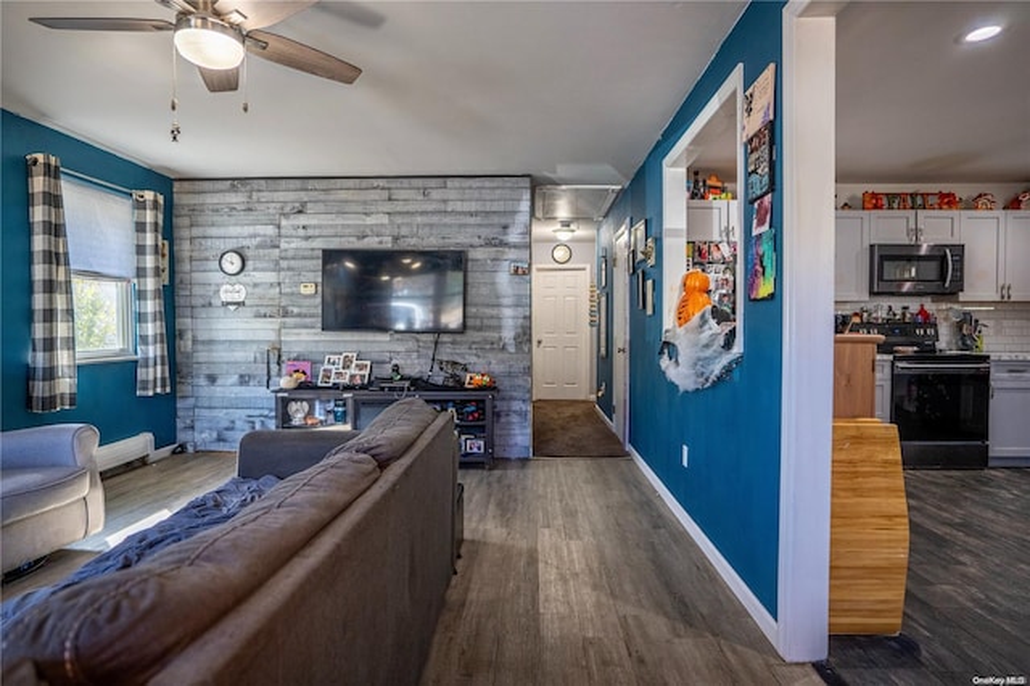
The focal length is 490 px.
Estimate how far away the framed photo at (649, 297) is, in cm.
367.4
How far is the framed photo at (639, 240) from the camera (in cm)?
402.5
